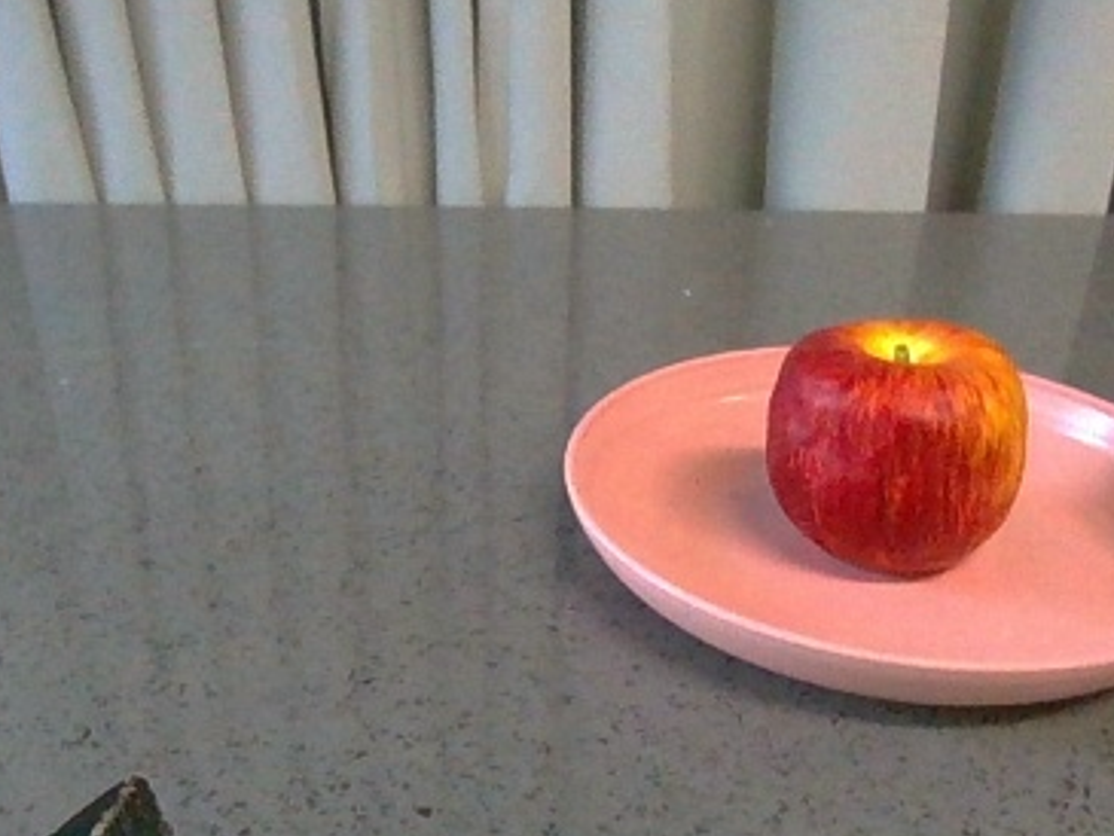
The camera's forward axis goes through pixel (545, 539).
Where in 3D space is the apple, relative to the camera? Use the camera axes x forward, y left, z up and give the answer in centimeters.
(31.2, -9.0, 2.4)

